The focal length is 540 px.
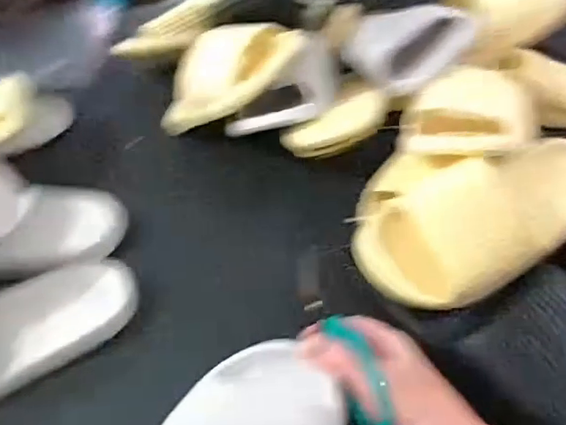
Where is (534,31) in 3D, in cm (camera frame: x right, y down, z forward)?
(30.5, -22.0, 64.9)

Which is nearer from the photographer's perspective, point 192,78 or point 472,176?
point 472,176

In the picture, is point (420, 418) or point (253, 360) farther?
point (253, 360)

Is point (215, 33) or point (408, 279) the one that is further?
point (215, 33)

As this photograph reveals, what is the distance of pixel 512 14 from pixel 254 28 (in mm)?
317

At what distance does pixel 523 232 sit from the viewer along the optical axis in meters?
0.442

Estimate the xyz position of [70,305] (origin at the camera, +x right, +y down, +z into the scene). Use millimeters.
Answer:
(-192, 85, 491)

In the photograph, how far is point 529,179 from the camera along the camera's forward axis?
0.466m

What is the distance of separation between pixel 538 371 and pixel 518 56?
411mm

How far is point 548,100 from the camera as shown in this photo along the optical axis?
0.659 meters

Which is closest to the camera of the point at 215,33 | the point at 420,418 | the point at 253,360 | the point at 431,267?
the point at 420,418

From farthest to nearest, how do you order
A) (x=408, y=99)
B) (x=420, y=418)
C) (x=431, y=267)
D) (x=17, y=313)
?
(x=408, y=99)
(x=17, y=313)
(x=431, y=267)
(x=420, y=418)

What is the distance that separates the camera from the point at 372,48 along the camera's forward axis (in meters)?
0.585

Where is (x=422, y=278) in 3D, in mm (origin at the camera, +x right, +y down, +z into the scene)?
(112, 53, 431)

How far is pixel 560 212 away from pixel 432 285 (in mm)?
146

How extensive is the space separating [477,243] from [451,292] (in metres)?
0.045

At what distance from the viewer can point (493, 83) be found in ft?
1.699

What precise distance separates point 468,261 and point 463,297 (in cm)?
2.9

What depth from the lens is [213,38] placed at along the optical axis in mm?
582

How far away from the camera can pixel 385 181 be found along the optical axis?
534 mm

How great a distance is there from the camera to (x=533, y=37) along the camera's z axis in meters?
0.657

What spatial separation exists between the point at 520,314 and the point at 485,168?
12.0 centimetres

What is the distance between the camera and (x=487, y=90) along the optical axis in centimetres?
51.7
